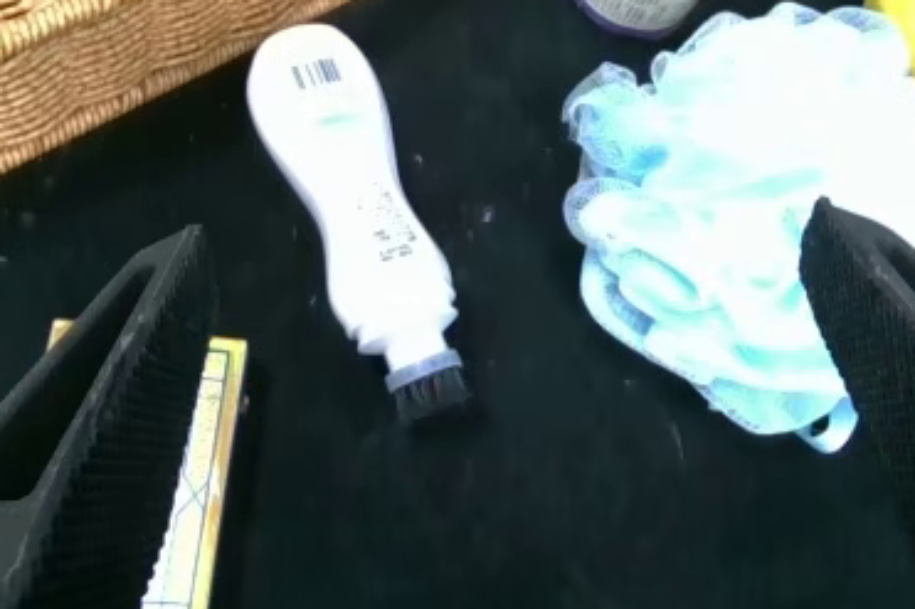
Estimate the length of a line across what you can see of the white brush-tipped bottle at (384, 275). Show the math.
True size: about 14.6 cm
Opposite edges: (287, 31), (438, 409)
Apparent size = sqrt((438 - 287)^2 + (409 - 31)^2) = 407 px
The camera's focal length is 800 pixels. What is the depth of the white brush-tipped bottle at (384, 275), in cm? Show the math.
Depth = focal length * true size / apparent size = 800 * 14.6 / 407 = 28.7 cm
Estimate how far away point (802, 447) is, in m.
0.312
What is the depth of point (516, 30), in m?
0.357
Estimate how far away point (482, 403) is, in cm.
29.3
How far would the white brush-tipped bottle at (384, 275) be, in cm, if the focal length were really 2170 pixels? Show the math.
Depth = focal length * true size / apparent size = 2170 * 14.6 / 407 = 77.8 cm
